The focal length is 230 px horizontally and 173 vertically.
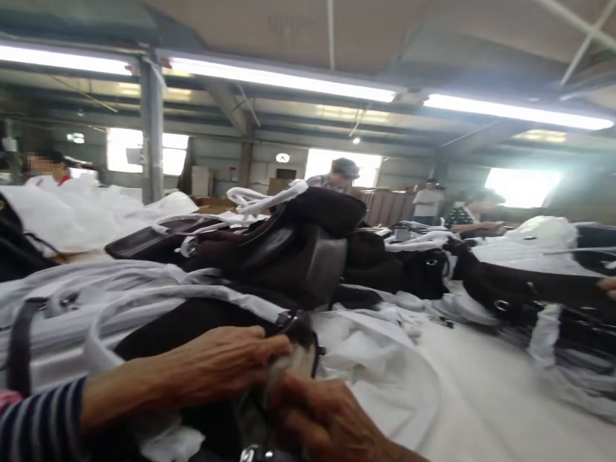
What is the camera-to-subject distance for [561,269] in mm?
682

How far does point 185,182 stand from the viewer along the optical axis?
21.298 ft

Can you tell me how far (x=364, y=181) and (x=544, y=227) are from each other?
6123 millimetres

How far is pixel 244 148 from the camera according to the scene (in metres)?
6.004

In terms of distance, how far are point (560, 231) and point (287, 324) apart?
1.134 metres

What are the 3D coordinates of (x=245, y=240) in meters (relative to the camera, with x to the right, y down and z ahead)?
(-0.115, 0.024, 0.425)

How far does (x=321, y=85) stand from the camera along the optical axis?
128.3 cm

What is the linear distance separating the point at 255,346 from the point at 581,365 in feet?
1.924

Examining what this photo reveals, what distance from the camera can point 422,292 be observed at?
681 millimetres

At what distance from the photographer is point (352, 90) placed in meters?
1.222

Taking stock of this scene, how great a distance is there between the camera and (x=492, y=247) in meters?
0.937

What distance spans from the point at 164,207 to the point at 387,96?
1378mm

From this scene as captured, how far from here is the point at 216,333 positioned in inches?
9.98

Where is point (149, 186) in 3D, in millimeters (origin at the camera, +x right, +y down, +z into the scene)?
(-812, -300, 1181)

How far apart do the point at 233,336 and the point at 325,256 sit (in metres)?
0.270

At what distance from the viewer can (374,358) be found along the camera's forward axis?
1.157 feet

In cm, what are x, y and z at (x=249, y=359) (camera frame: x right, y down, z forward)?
(-5.8, 16.8, 22.8)
